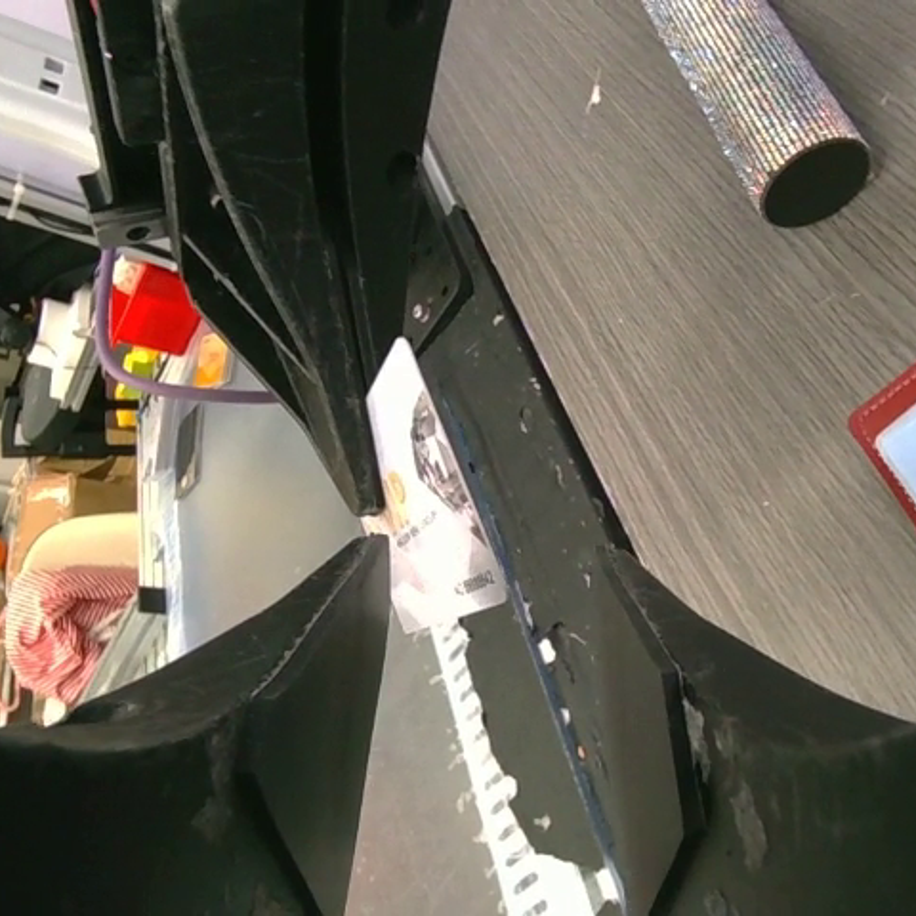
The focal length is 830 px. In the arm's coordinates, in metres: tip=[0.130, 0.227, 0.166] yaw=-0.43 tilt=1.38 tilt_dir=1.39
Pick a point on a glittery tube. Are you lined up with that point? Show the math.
Glittery tube: pixel (754, 98)
Where the gripper would land if lowered vertically: (903, 643)
Offset right in the image ≈ 0.002 m
Offset up in the image ≈ 0.178 m
Image right, in the arm's axes = (cos(yaw), sin(yaw)) = (cos(-0.43), sin(-0.43)) = (0.909, -0.417)
Image up, in the arm's axes = (-sin(yaw), cos(yaw)) = (0.417, 0.909)
Move = offset right × image right + offset up × image up = 0.002 × (0.909, -0.417) + 0.178 × (0.417, 0.909) = (0.076, 0.161) m
New position = tip + move = (0.130, 0.227) + (0.076, 0.161) = (0.206, 0.388) m
Distance to move = √(0.076² + 0.161²) = 0.178 m
Lined up (within 0.02 m)? 0.178 ≥ 0.02, so no
